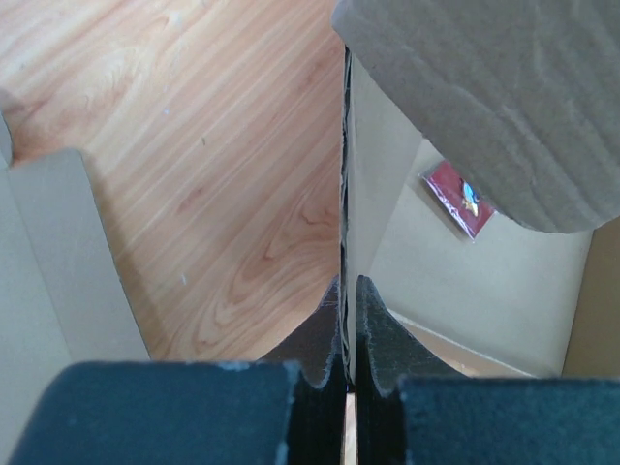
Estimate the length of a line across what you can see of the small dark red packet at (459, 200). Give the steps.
Physical span: about 6.2 cm
Endpoints: (430, 170), (484, 225)
Apparent span = sqrt((484 - 430)^2 + (225 - 170)^2) = 77 px
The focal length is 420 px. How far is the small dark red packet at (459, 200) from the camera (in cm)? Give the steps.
Depth = focal length * physical span / apparent span = 420 * 6.2 / 77 = 33.8 cm
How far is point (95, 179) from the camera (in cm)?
28.6
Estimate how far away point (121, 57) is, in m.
0.31
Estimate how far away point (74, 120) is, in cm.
29.2
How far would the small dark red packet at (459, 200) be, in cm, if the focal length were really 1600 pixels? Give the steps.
Depth = focal length * physical span / apparent span = 1600 * 6.2 / 77 = 128.8 cm
